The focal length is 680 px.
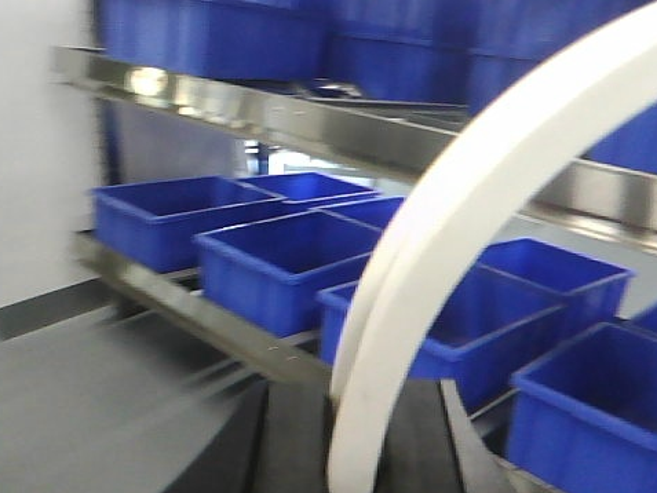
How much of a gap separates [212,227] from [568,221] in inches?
44.22

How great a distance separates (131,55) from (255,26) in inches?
12.20

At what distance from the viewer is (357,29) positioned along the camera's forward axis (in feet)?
5.735

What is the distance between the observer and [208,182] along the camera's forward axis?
7.211 ft

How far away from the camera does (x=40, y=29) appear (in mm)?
1876

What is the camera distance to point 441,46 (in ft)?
5.428

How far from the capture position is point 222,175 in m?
2.444

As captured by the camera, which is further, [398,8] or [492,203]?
[398,8]

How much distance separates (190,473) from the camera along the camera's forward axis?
0.088m

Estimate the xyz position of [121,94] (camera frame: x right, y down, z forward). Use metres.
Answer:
(-0.512, -0.378, 1.694)

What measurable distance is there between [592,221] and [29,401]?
61.32 inches

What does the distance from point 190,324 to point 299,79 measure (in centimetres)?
67.9

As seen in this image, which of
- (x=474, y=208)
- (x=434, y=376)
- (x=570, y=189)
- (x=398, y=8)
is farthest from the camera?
(x=398, y=8)

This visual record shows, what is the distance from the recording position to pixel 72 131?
6.684 feet

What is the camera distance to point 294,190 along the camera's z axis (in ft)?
7.943

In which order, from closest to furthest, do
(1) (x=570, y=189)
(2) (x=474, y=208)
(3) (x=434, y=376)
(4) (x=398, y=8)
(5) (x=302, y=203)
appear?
(2) (x=474, y=208), (1) (x=570, y=189), (3) (x=434, y=376), (4) (x=398, y=8), (5) (x=302, y=203)

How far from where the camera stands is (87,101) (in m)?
2.028

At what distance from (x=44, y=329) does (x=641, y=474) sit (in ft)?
5.872

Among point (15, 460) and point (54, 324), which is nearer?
point (15, 460)

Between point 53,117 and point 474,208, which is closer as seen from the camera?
point 474,208

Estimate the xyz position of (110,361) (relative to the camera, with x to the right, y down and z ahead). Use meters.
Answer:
(-0.648, 0.343, 2.052)

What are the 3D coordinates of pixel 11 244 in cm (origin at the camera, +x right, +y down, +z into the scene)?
(-93.7, -0.7, 204.2)

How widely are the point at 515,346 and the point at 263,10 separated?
930 millimetres
